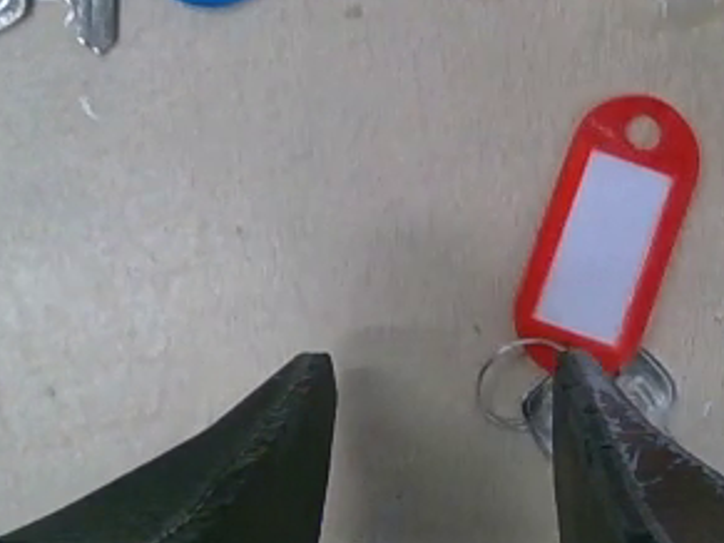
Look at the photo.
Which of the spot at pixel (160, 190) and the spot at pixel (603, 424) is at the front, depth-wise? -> spot at pixel (603, 424)
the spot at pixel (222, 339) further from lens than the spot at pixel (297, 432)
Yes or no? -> Yes
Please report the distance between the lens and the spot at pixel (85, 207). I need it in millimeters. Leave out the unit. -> 166
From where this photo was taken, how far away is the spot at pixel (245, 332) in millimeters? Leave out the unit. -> 166
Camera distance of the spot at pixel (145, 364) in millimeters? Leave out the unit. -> 167
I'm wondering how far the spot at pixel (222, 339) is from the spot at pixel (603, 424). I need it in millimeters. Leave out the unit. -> 77
